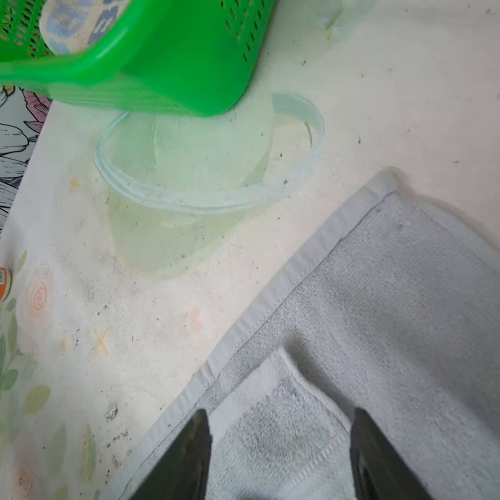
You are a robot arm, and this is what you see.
[request] To set a sponge in the same half of the image as the part of the cloth at column 74, row 21, should the robot put it in the right or left half?
[A] right
[B] left
[reply] B
[request] Which side edge of the image is the plain light grey towel at column 413, row 325 close to, left or right?
[A] left
[B] right
[reply] B
